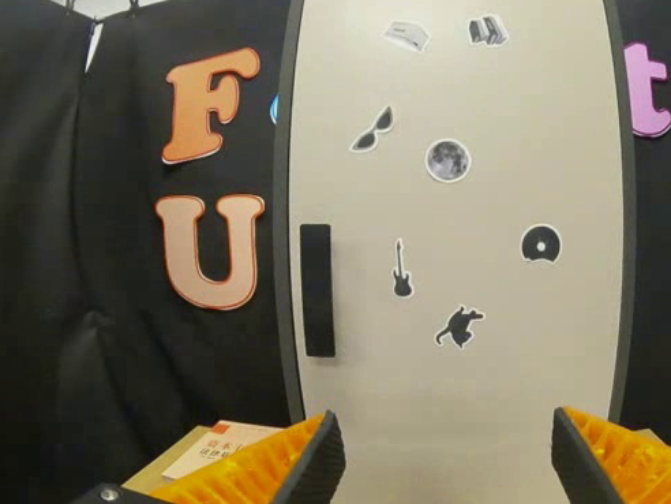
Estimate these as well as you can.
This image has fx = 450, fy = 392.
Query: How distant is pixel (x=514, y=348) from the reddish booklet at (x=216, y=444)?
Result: roughly 0.610 m
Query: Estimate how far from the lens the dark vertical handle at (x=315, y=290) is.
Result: roughly 0.424 m
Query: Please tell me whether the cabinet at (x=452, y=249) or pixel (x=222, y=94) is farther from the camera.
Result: pixel (x=222, y=94)
